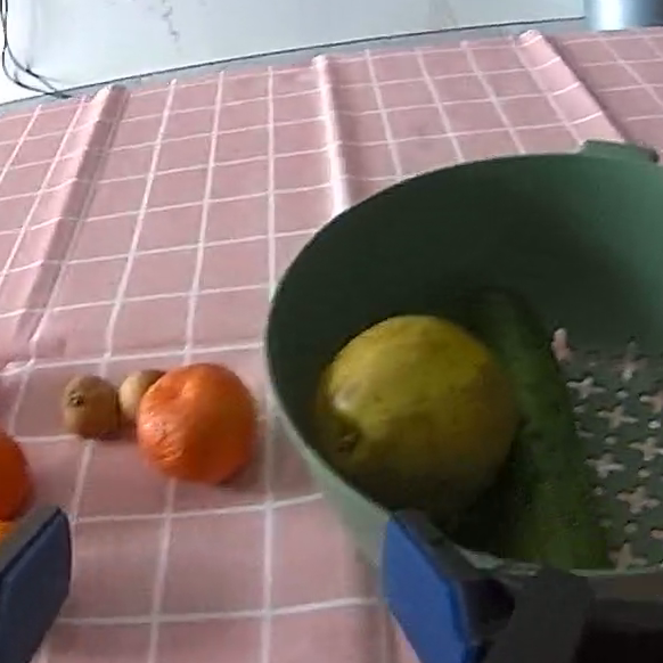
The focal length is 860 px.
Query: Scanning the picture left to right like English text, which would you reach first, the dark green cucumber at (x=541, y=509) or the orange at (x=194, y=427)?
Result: the orange
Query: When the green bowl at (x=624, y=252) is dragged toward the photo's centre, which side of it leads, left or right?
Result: left
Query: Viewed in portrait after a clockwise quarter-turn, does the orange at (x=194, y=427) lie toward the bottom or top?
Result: top
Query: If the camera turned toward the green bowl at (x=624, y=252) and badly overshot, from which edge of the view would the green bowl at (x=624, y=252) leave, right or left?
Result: left
